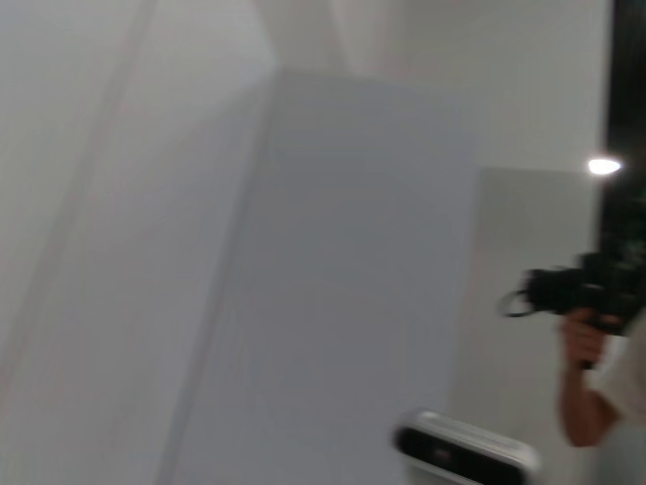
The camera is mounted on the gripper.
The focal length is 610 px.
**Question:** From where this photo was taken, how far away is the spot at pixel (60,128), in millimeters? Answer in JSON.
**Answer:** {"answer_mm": 599}

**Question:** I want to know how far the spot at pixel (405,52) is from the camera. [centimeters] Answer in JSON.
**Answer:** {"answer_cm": 257}

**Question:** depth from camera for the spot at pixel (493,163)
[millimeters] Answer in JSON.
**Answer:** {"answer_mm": 2313}

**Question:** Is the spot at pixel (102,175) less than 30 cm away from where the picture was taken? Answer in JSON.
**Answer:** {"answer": false}

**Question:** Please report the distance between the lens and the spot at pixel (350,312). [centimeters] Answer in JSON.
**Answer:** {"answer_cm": 95}

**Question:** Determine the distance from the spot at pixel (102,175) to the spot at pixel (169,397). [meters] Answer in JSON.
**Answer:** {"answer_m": 0.35}

